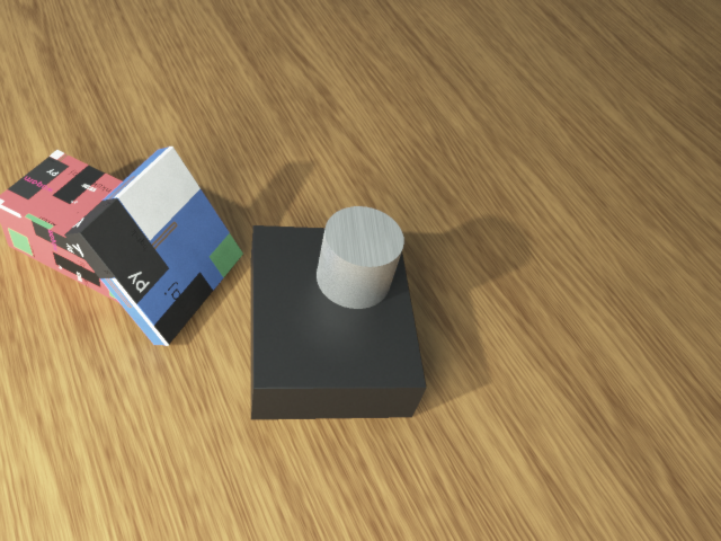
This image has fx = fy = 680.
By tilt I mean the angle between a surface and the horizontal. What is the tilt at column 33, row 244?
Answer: 90 degrees
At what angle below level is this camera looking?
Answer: 50 degrees
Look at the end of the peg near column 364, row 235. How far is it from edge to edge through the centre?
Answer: 1.6 inches
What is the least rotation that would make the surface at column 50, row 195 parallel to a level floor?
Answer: 0 degrees
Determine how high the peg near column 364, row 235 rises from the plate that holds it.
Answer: 1.4 inches
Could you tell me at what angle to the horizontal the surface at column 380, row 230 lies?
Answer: 0 degrees
